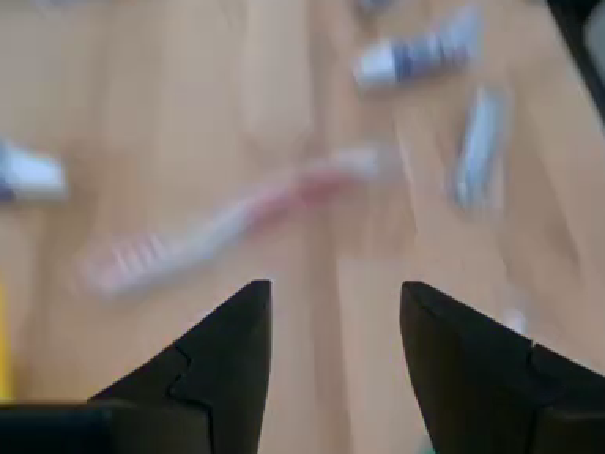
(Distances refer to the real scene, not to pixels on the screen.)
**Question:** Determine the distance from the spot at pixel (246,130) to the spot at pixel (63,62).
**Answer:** 4.5 in

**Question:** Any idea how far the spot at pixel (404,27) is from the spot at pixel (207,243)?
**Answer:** 8.7 in

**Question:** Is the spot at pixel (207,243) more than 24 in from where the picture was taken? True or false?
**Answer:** false

